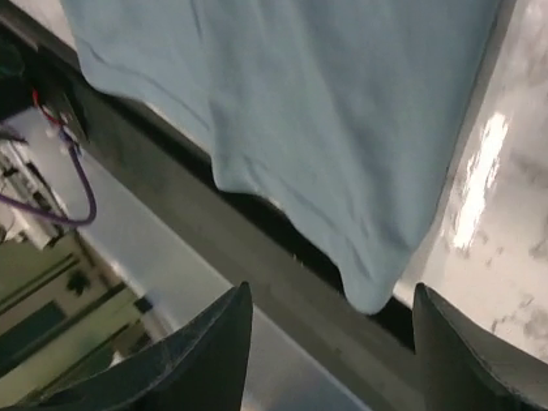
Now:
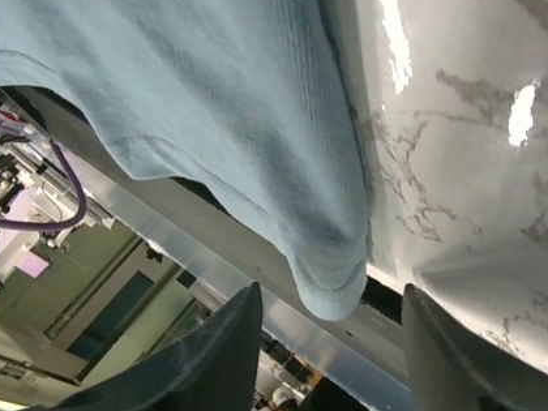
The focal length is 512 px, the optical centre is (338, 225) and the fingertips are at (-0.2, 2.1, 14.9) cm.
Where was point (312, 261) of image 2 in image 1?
[373, 259]
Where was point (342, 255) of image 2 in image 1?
[399, 258]
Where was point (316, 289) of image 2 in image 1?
[367, 282]
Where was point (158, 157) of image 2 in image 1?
[247, 174]
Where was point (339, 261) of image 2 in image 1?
[395, 263]
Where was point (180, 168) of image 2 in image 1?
[261, 186]
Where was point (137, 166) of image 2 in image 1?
[226, 179]
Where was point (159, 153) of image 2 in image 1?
[250, 171]
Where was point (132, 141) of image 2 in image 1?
[233, 159]
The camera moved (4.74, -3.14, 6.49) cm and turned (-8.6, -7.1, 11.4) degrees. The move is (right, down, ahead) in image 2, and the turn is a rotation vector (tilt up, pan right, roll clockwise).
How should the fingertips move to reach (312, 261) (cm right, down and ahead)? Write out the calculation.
Same point in image 1: (373, 259)
Lens distortion: small
With the camera's turn undone = (373, 259) rotated by (8.6, 7.1, -11.4) degrees = (436, 168)
Shift in x = 436 - 312 = 124 px
Pixels from centre = 436 - 338 = 98 px
Depth = (focal length * move right - pixels from centre * move ahead) / shift = (512 * 4.74 - 98 * 6.49) / 124 = (2426.88 - 636.02) / 124 = 1790.86 / 124 = 14.4 cm
Right of the camera = (x - centre x) * depth / focal length = (312 - 338) * 14.4 / 512 = -0.7 cm
Down from the camera = (y - centre y) * depth / focal length = (261 - 225) * 14.4 / 512 = 1.0 cm
From the fingertips = (right, down, depth) - fingertips = (-0.7, 1.0, 14.4) - (-0.2, 2.1, 14.9) = (-0.5, -1.1, -0.5) cm
Would closing now pinch that exact spot? maybe
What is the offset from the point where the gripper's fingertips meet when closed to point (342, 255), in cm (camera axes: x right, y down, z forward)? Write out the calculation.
Same point in image 1: (399, 258)
Lens distortion: small
With the camera's turn undone = (399, 258) rotated by (8.6, 7.1, -11.4) degrees = (462, 162)
Shift in x = 462 - 342 = 120 px
Pixels from centre = 462 - 338 = 124 px
Depth = (focal length * move right - pixels from centre * move ahead) / shift = (512 * 4.74 - 124 * 6.49) / 120 = (2426.88 - 804.76) / 120 = 1622.12 / 120 = 13.5 cm
Right of the camera = (x - centre x) * depth / focal length = (342 - 338) * 13.5 / 512 = 0.1 cm
Down from the camera = (y - centre y) * depth / focal length = (255 - 225) * 13.5 / 512 = 0.8 cm
From the fingertips = (right, down, depth) - fingertips = (0.1, 0.8, 13.5) - (-0.2, 2.1, 14.9) = (0.3, -1.3, -1.4) cm
Would closing now pinch that exact spot? no
